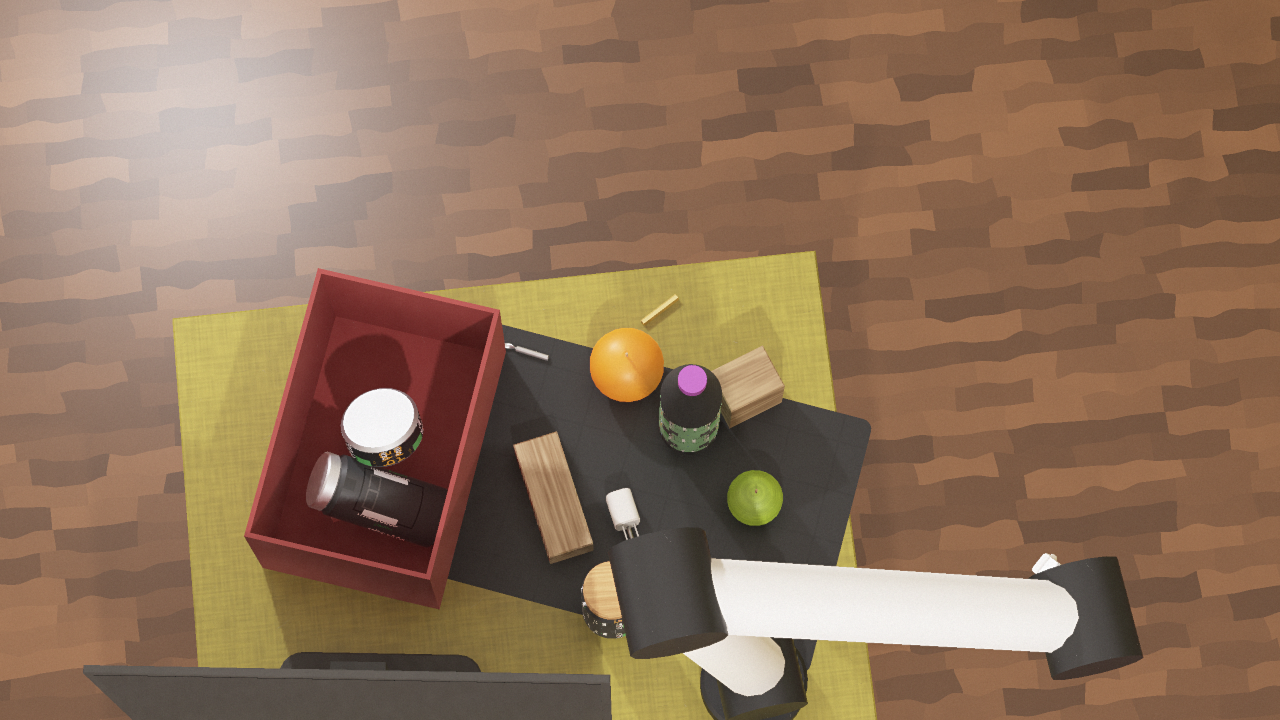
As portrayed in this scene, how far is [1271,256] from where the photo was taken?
4.250 metres

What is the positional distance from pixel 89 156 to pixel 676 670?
54.25 inches

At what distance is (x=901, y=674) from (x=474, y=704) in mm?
1128

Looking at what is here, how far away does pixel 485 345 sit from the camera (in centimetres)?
341.6

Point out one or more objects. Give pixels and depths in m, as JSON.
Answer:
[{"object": "charger", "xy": [623, 511], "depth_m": 3.357}]

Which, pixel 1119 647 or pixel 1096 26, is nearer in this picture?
pixel 1119 647

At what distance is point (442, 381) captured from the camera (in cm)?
342.9

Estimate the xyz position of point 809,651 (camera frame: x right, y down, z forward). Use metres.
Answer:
(0.184, 0.317, 3.355)

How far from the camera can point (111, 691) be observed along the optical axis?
10.023ft

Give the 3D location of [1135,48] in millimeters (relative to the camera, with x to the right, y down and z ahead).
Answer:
(696, -437, 4328)

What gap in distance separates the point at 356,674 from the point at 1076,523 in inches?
58.21

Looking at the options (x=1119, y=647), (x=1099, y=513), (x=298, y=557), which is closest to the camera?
(x=1119, y=647)

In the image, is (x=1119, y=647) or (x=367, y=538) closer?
(x=1119, y=647)

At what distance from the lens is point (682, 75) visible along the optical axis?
4.315 m

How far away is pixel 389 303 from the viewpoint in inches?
131.49

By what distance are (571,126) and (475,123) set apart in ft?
0.439

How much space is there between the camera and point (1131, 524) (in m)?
4.151

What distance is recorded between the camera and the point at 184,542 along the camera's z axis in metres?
4.140
